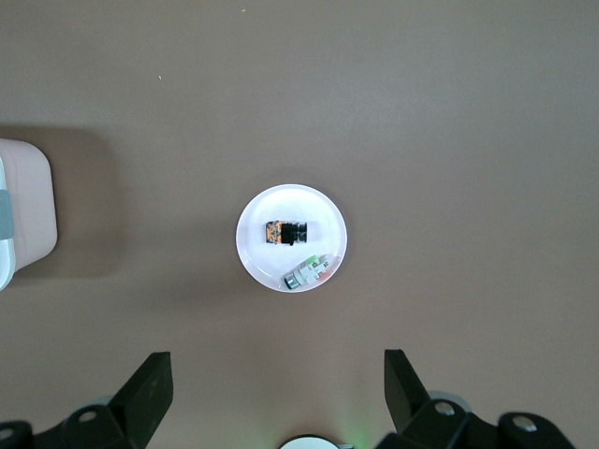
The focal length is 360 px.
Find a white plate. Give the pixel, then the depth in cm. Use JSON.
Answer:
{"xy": [279, 205], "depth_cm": 61.0}

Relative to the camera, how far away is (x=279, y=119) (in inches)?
23.05

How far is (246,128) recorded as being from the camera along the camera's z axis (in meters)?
0.589

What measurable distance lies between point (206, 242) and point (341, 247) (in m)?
0.231

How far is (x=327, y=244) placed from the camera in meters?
0.620

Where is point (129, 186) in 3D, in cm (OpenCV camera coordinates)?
(-29.0, -6.6, 60.8)

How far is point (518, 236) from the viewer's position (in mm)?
616

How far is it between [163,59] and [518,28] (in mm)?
558

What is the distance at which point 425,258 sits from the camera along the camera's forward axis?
0.625m

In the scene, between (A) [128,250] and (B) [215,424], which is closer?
(A) [128,250]

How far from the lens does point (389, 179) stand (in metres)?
0.601

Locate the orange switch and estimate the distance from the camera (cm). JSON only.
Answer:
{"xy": [287, 231], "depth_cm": 58.9}

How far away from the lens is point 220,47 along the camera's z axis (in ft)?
1.858

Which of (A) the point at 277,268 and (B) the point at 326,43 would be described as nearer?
(B) the point at 326,43

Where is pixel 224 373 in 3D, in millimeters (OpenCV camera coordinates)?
(-143, 274, 668)

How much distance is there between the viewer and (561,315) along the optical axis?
64.1 centimetres

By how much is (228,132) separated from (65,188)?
297mm

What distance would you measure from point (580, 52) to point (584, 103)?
0.253ft
